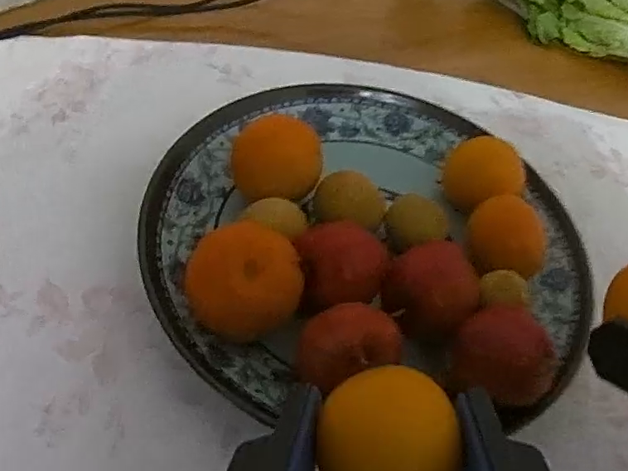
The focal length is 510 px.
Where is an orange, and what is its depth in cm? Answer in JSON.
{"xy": [240, 284], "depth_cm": 14.0}
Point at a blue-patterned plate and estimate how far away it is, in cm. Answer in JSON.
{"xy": [397, 138], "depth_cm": 24.0}
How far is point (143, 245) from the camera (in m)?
0.153
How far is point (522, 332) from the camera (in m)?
0.148
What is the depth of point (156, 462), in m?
0.133
